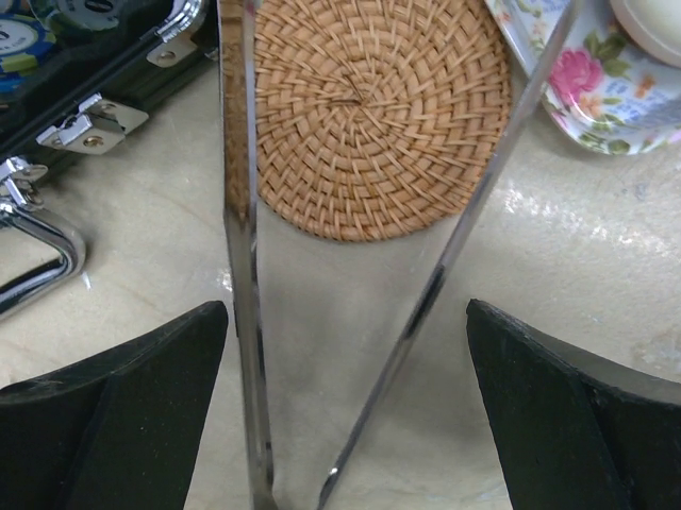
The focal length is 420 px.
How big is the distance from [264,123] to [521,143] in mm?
91

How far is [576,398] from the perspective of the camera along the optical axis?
3.11 inches

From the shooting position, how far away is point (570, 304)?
146 mm

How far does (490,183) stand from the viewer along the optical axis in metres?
0.144

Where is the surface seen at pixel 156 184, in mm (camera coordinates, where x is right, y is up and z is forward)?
(-77, 31, 168)

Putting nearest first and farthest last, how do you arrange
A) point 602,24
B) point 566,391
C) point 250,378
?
point 566,391, point 602,24, point 250,378

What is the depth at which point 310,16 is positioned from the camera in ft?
0.479

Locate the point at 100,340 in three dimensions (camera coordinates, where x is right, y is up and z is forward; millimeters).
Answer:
(-109, -35, 183)

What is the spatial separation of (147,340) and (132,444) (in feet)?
0.085

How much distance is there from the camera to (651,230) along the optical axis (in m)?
0.138

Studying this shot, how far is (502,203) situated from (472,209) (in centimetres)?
1.0

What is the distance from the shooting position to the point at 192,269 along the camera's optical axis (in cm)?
17.0

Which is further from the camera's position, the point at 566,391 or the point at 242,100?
the point at 242,100

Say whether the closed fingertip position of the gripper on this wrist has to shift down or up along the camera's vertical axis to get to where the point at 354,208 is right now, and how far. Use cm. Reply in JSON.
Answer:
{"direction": "up", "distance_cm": 3.7}

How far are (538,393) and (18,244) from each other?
21.2cm

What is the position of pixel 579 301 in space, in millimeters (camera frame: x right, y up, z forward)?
(80, -14, 145)

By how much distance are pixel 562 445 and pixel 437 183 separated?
89 millimetres

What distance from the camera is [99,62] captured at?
12.6cm

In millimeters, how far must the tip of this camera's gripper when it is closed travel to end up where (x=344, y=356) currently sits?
24

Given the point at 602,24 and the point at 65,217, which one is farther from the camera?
the point at 65,217

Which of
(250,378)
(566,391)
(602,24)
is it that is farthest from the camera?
(250,378)

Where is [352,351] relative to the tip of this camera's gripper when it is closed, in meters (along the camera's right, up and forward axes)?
(0.003, -0.017, 0.013)

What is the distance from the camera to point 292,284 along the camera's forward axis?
163 mm

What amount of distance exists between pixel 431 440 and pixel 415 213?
3.48 inches

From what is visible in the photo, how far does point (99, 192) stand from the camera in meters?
0.173

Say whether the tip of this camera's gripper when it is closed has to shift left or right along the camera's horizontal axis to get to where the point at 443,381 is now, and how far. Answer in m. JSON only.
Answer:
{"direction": "right", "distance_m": 0.037}
